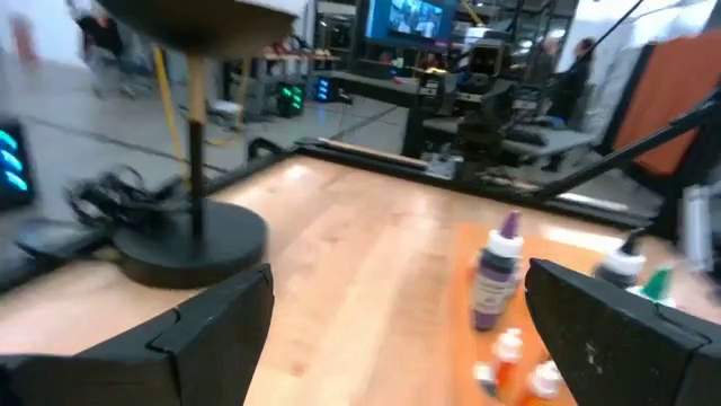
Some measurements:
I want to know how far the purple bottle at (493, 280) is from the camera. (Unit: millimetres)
335 mm

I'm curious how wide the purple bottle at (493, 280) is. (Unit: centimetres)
3.4 cm

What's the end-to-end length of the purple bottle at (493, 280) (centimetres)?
11.6 cm

